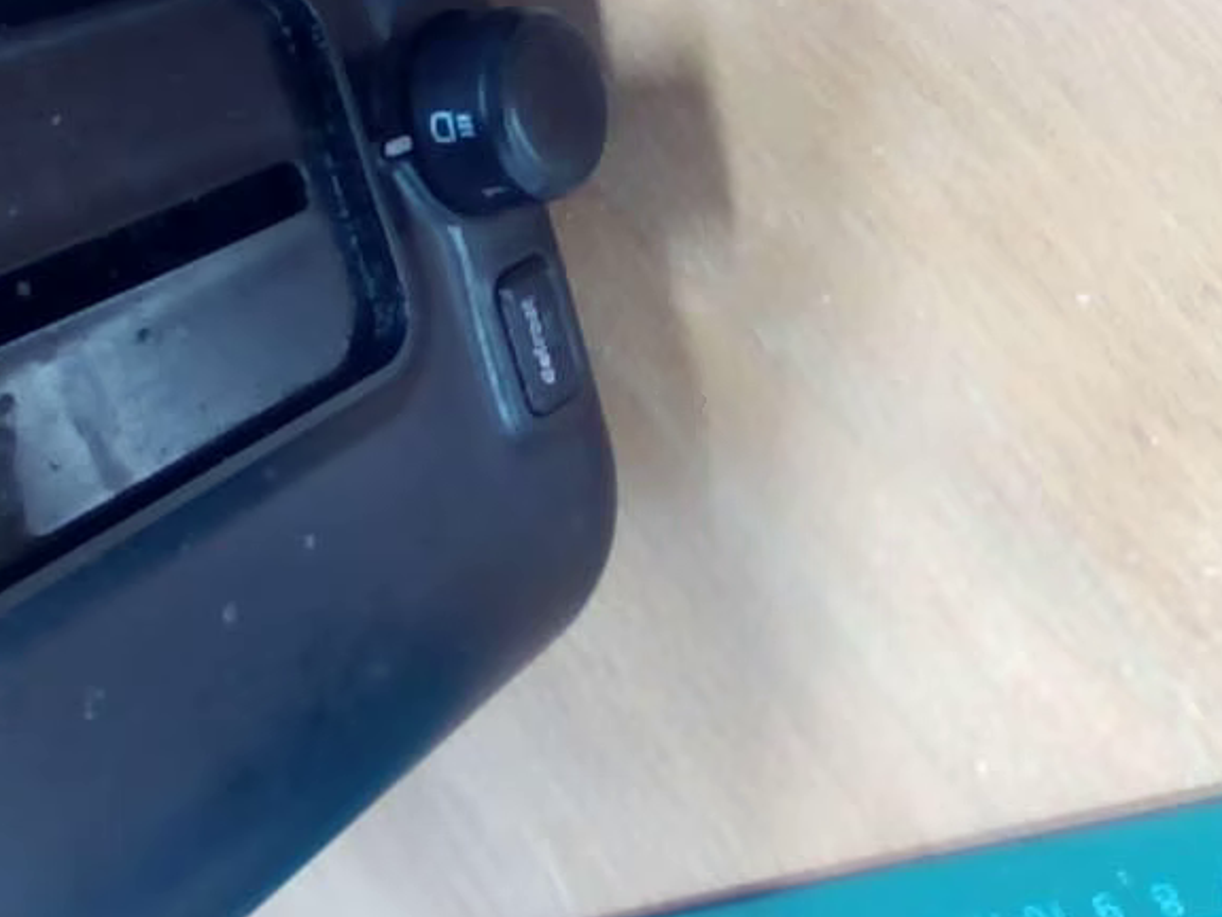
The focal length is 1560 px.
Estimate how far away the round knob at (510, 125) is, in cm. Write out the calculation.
True span ≈ 3.4 cm
Edges: (495, 12), (521, 204)
Span in pixels = √((521 − 495)² + (204 − 12)²) = 194 px
Distance from the camera = focal length × true span ÷ span in pixels = 1560 × 3.4 ÷ 194 = 27.3 cm
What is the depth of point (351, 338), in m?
0.270
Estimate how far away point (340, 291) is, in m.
0.269
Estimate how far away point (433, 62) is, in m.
0.277
